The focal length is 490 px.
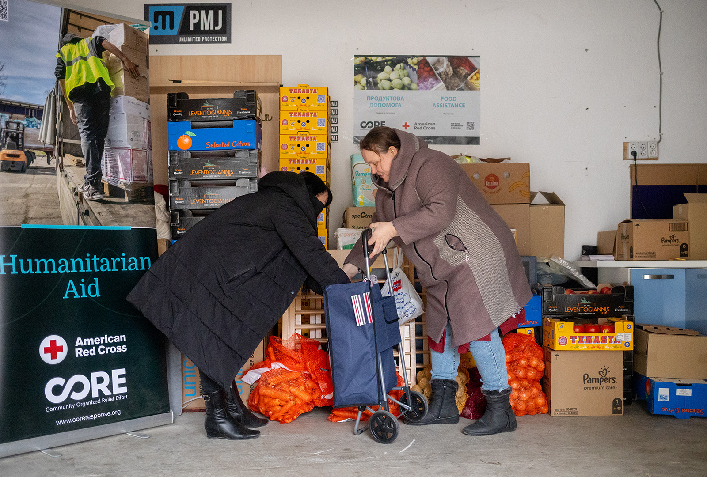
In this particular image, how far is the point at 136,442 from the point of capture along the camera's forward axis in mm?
2352

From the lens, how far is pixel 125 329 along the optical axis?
98.9 inches

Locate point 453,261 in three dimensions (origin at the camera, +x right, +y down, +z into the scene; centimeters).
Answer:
(48, 11, 233)

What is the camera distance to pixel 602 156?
12.8 feet

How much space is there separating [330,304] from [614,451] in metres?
1.44

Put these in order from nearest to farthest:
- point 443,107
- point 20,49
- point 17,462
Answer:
1. point 17,462
2. point 20,49
3. point 443,107

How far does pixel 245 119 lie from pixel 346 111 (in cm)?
94

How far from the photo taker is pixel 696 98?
3873mm

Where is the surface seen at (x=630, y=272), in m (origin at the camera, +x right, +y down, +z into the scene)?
(1.80, 0.22, 3.17)

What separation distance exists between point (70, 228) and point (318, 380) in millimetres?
1515

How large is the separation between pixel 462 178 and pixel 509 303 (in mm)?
650

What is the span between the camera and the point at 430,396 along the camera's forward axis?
283 cm

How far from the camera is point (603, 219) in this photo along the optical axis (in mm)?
3889

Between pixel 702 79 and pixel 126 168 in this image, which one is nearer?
pixel 126 168

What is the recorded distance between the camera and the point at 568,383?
8.91 feet

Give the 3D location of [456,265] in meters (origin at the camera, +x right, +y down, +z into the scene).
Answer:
(0.49, 0.13, 2.32)

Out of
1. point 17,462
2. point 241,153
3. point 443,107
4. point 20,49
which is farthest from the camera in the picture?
point 443,107

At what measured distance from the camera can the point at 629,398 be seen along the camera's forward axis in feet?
9.51

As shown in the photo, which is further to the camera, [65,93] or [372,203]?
[372,203]

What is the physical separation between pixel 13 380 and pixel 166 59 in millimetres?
2698

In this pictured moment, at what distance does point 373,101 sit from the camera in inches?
152

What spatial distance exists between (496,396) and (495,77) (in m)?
2.58

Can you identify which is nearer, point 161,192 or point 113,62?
point 113,62
